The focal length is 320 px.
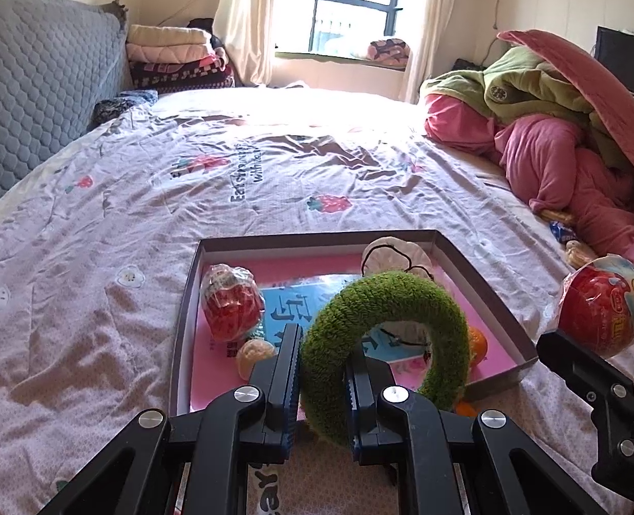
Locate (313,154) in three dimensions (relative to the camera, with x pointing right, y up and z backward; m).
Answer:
(-0.008, 0.226, -0.673)

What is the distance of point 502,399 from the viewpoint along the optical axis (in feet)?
0.748

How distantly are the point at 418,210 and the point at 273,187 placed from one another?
25.1cm

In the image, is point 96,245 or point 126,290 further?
point 96,245

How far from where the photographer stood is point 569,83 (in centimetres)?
53.9

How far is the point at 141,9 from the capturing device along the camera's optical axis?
1.663 meters

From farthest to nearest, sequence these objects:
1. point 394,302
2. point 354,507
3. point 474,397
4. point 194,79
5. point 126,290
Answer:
point 194,79 > point 126,290 > point 474,397 > point 354,507 > point 394,302

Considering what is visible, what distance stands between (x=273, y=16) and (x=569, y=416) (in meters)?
2.849

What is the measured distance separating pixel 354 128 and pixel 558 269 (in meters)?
0.676

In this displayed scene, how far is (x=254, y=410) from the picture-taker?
76mm

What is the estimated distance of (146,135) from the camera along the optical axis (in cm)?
70.5

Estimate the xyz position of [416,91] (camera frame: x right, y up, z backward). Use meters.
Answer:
(0.949, 1.593, -2.630)

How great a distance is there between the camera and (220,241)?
0.356 metres

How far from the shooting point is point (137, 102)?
1.027m

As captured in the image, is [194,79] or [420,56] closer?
[194,79]

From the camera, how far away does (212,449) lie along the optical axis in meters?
0.059

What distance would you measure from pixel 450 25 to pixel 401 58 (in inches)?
28.26

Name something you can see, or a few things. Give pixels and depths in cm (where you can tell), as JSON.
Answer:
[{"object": "orange", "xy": [476, 343]}, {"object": "shallow grey tray", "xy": [490, 297], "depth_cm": 30.2}, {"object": "egg", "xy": [607, 310]}, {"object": "fuzzy green ring", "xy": [384, 351]}, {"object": "small round fruit", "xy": [254, 356]}, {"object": "white pouch", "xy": [394, 254], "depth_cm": 30.0}]
